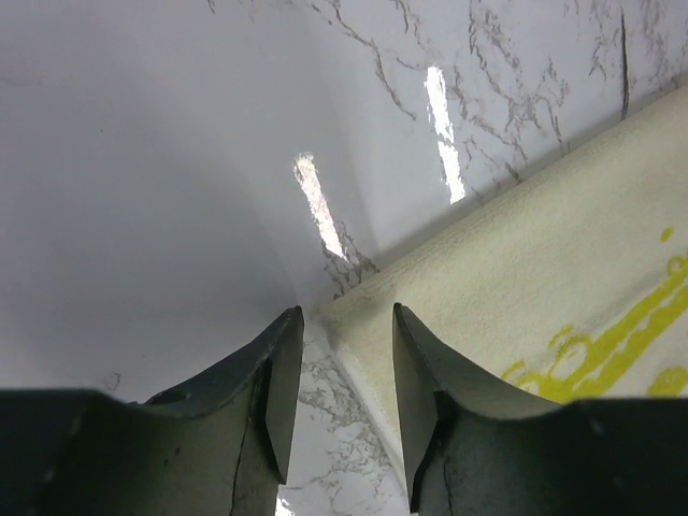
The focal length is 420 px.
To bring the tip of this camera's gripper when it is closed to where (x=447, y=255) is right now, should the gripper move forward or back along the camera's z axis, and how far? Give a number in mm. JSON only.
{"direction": "forward", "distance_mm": 26}

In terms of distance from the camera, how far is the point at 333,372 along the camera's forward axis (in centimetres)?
17.1

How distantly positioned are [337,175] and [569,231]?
0.405 feet

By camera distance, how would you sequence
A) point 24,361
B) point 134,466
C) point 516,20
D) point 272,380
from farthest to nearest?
point 516,20
point 24,361
point 272,380
point 134,466

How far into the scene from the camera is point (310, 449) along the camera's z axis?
0.179m

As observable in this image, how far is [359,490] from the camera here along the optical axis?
0.201 metres

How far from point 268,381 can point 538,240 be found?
15.1 cm

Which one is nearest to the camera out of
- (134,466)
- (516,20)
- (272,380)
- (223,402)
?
(134,466)

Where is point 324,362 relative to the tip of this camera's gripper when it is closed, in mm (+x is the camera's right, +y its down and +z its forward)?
(-9, 22, 18)

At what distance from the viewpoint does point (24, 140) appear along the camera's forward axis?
0.342ft

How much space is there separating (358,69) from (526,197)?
9.4 centimetres

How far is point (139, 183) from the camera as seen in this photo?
0.389ft

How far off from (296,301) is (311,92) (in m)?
0.071

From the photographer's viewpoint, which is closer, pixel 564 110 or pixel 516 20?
pixel 516 20

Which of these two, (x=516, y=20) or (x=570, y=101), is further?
(x=570, y=101)

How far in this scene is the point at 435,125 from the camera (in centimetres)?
15.4

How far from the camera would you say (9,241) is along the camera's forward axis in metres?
0.110

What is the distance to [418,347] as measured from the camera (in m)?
0.102

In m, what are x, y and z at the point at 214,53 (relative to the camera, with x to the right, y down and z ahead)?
(-0.038, -0.057, 0.116)

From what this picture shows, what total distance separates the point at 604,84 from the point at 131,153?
193mm

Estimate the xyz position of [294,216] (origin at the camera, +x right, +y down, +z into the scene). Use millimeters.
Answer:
(-19, -14, 142)

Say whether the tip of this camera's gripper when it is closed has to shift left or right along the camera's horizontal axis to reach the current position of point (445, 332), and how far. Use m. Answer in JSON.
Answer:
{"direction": "right", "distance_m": 0.044}

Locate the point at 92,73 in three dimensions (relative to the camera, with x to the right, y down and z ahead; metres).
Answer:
(-0.066, -0.047, 0.106)

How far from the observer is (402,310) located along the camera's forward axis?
0.137 meters

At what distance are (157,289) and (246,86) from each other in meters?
0.067

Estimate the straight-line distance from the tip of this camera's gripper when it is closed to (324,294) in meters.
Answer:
0.013

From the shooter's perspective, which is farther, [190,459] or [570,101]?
[570,101]
